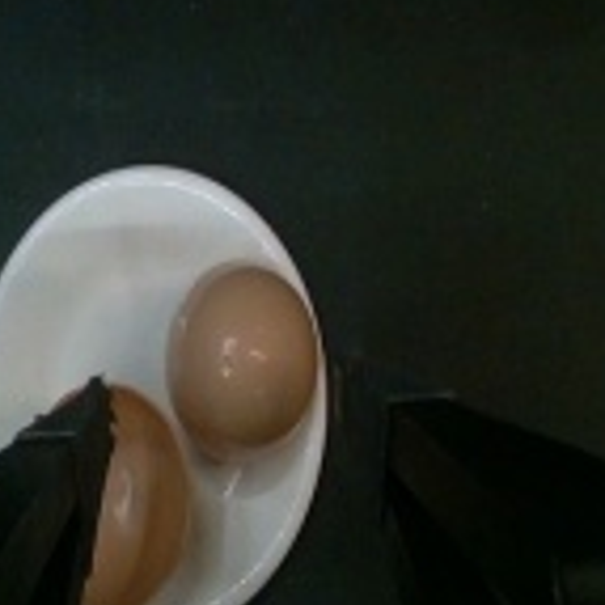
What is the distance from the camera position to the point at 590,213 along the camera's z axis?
25.1cm

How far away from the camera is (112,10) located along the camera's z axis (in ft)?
0.764

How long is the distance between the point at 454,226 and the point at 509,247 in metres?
0.020

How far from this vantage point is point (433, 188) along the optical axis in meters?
0.243

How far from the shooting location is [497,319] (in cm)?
24.3

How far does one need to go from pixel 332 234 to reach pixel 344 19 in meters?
0.060

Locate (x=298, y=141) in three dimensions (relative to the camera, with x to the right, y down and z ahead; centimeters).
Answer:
(-0.2, -4.3, 23.8)

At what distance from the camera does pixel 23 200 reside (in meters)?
0.223

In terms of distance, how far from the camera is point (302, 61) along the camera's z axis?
0.241 metres

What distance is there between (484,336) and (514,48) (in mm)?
80

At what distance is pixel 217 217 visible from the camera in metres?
0.222

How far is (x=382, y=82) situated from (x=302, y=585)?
136 mm

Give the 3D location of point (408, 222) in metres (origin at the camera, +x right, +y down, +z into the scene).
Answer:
(0.037, -0.021, 0.241)

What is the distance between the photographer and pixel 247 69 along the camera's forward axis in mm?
238

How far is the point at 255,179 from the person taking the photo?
23.5 centimetres

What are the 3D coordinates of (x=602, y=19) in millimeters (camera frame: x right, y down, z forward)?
(109, -78, 257)

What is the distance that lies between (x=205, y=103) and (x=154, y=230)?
0.135 ft

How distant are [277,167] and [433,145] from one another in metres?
0.056
